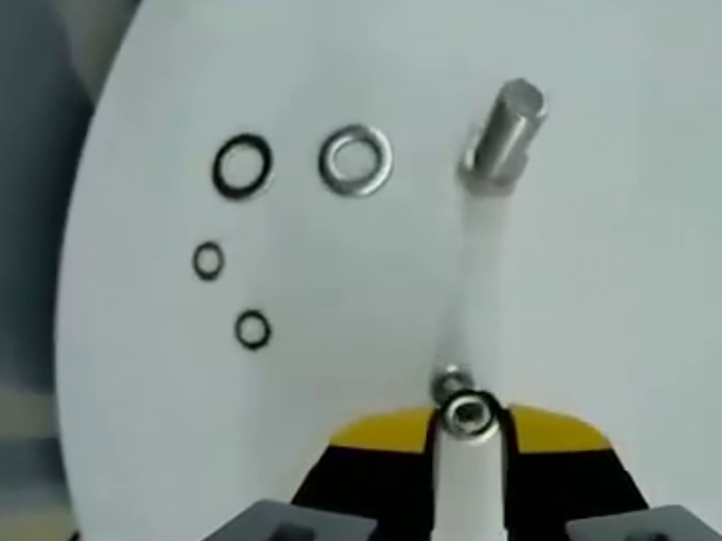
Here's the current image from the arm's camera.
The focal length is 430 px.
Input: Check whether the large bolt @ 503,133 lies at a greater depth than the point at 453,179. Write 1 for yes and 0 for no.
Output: 0
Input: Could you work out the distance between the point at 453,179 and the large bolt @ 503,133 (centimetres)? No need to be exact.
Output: Straight line: 5cm.
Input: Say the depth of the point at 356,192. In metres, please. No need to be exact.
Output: The camera is 0.20m from the point at 356,192.
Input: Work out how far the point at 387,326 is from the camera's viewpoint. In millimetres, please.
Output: 189mm.
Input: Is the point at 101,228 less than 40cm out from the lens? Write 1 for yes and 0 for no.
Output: 1
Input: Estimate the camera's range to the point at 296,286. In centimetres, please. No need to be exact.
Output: I'd estimate 20cm.
